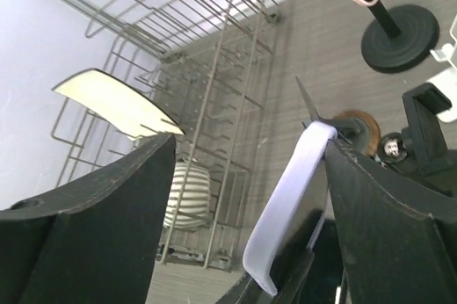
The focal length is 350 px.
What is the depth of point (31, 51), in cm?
79.4
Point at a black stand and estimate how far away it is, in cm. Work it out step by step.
Pixel: (403, 33)
Endpoints: (363, 35), (436, 42)
Apparent size = √((436 - 363)² + (42 - 35)²) = 73 px
Actual size ≈ 10.6 cm
Distance from the camera = focal length × actual size / apparent size = 350 × 10.6 / 73 = 50.8 cm
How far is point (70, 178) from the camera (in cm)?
81.3
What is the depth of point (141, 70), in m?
0.985
